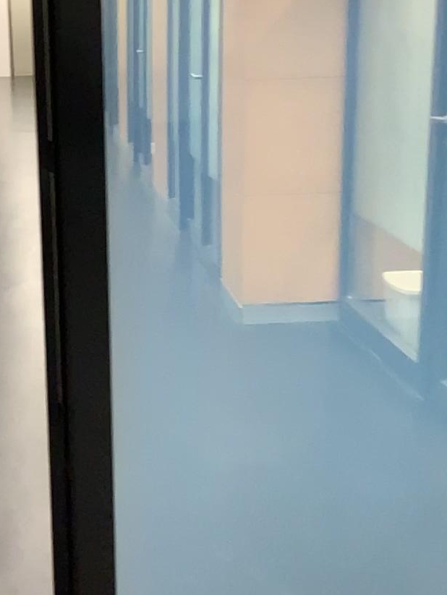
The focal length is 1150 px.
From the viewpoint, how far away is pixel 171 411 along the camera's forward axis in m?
1.59

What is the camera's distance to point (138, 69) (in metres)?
1.47

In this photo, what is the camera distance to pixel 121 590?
5.30 ft

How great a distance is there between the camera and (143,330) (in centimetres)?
155

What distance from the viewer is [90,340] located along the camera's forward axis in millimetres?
1547

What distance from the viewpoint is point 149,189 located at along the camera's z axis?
1.51 meters

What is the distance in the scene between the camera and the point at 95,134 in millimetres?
1475

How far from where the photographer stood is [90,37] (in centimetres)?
144

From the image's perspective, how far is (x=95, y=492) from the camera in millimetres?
1572
